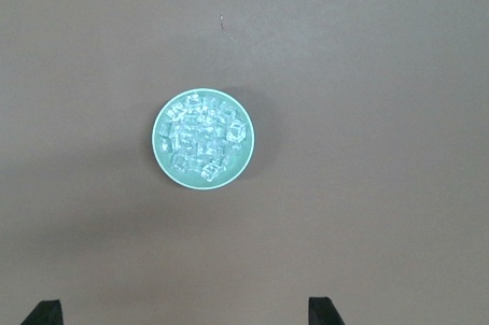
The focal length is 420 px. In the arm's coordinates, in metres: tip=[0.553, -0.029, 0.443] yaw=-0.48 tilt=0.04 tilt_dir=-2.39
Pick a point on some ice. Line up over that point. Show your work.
Ice: at (201, 137)
Going straight down, the gripper lands at: (206, 151)
Gap right in the image ~ -0.007 m
Gap up in the image ~ 0.020 m
Image right, in the arm's axes = (cos(yaw), sin(yaw)) = (cos(-0.48), sin(-0.48)) = (0.887, -0.462)
Image up, in the arm's axes = (-sin(yaw), cos(yaw)) = (0.462, 0.887)
Move = gap right * image right + gap up * image up = -0.007 * (0.887, -0.462) + 0.020 * (0.462, 0.887) = (0.003, 0.021) m
Target = tip + move = (0.553, -0.029) + (0.003, 0.021) = (0.556, -0.008) m
Length of the move = sqrt(0.003**2 + 0.021**2) = 0.021 m
Lined up to begin with (within 0.02 m)? 0.021 >= 0.02, so no
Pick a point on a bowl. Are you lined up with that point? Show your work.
Bowl: at (156, 141)
Going straight down, the gripper lands at: (206, 151)
Gap right in the image ~ -0.066 m
Gap up in the image ~ 0.017 m
Image right, in the arm's axes = (cos(yaw), sin(yaw)) = (cos(-0.48), sin(-0.48)) = (0.887, -0.462)
Image up, in the arm's axes = (-sin(yaw), cos(yaw)) = (0.462, 0.887)
Move = gap right * image right + gap up * image up = -0.066 * (0.887, -0.462) + 0.017 * (0.462, 0.887) = (-0.051, 0.046) m
Target = tip + move = (0.553, -0.029) + (-0.051, 0.046) = (0.502, 0.017) m
Length of the move = sqrt((-0.051)**2 + 0.046**2) = 0.069 m
Lined up (within 0.02 m)? 0.069 >= 0.02, so no
